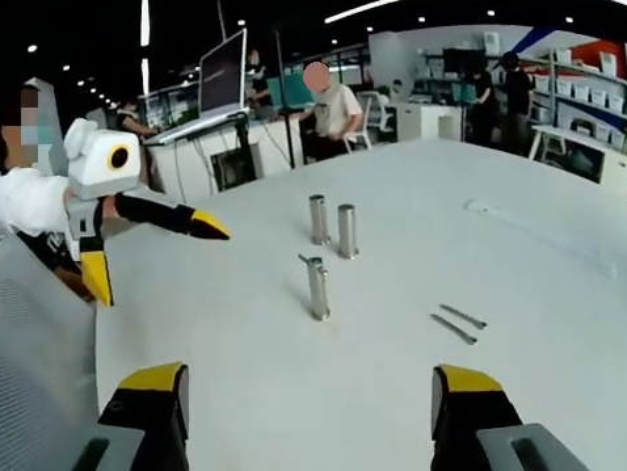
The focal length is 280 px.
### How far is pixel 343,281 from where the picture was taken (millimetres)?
roughly 299 mm

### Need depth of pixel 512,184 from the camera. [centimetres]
roughly 52 cm

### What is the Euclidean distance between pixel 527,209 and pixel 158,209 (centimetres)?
roughly 59 cm

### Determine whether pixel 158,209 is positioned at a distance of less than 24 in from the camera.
yes

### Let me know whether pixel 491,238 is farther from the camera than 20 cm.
yes

